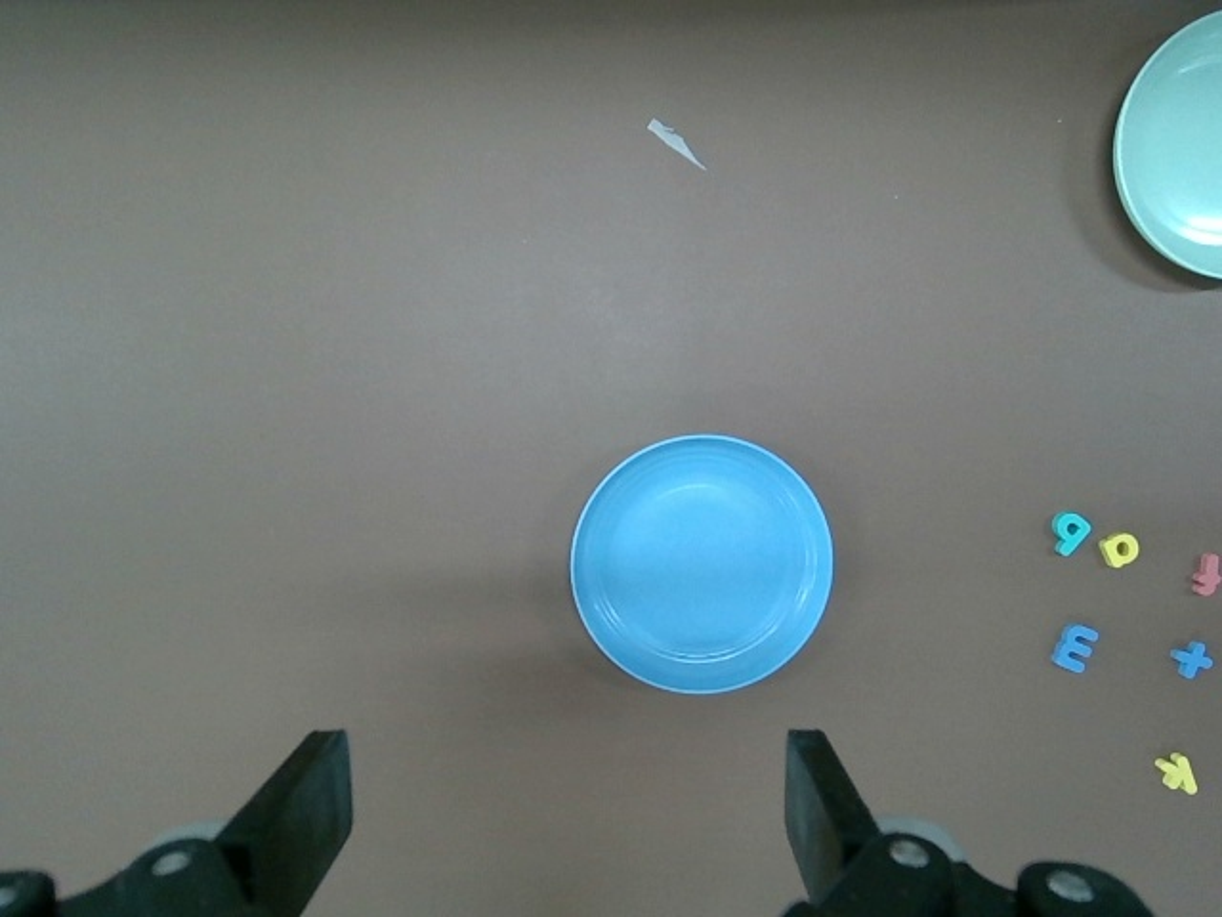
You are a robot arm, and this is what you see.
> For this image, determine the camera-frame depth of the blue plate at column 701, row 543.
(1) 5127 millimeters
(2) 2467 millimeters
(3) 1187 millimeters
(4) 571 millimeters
(4)
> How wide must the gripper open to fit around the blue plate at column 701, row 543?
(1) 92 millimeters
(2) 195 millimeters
(2)
